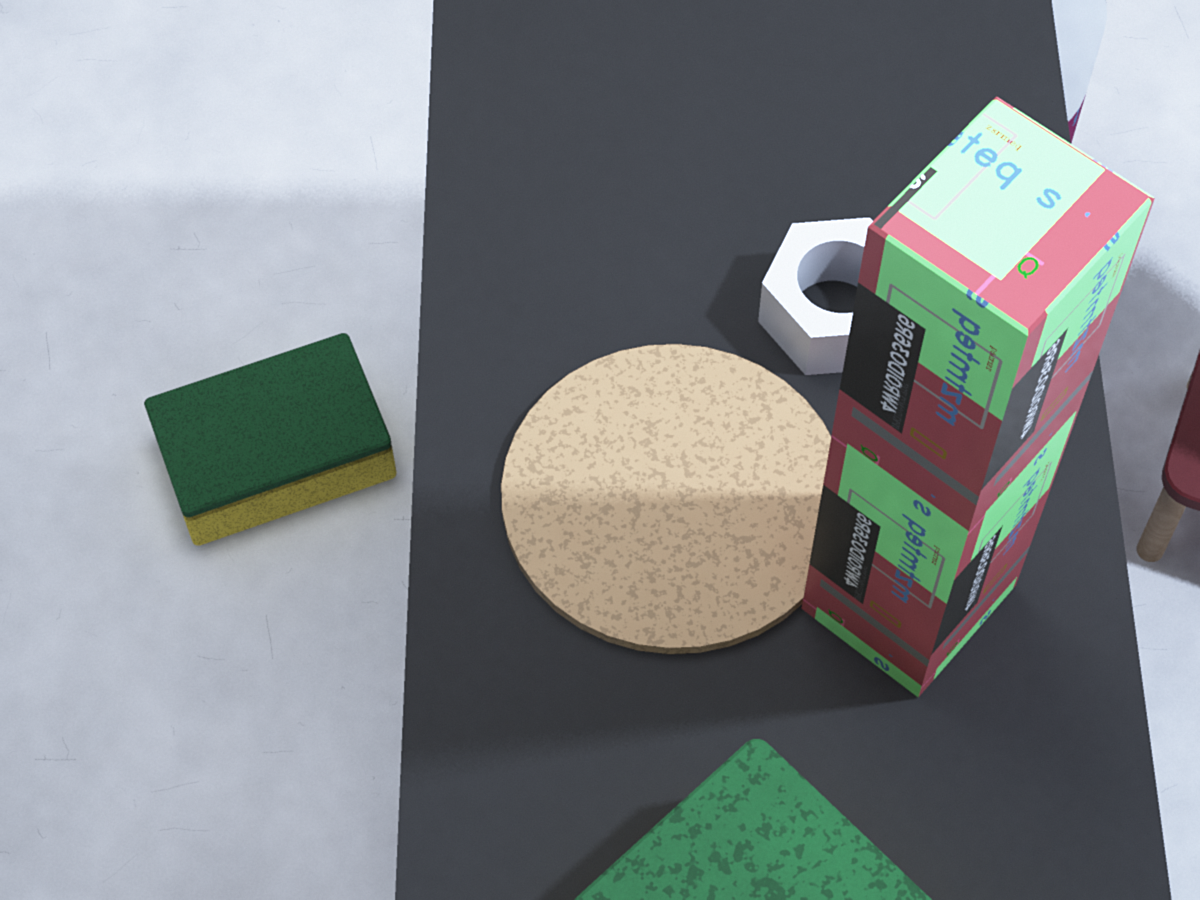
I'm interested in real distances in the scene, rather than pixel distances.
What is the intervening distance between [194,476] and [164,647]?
69mm

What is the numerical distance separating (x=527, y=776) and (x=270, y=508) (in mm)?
358

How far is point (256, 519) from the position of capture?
91.4cm

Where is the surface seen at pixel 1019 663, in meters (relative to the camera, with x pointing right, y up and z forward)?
(0.111, -0.057, 0.592)

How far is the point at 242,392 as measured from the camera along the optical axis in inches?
36.03

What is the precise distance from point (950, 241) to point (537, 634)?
7.82 inches

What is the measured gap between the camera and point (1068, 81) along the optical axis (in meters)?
0.805

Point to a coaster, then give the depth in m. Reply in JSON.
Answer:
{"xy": [667, 498], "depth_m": 0.612}

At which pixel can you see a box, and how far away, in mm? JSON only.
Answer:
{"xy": [963, 385], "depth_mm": 462}

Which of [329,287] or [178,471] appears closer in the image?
[178,471]

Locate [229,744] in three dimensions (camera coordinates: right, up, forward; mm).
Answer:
(-145, -115, 874)

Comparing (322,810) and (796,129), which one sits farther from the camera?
(322,810)

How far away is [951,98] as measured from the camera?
2.247 feet

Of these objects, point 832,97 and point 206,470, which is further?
point 206,470

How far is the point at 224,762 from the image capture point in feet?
2.854

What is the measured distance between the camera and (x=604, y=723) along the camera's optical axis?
23.01 inches

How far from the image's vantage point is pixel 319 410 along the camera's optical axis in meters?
0.911

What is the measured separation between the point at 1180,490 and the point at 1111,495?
9.79 inches

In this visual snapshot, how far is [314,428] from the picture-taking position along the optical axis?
90.7 centimetres
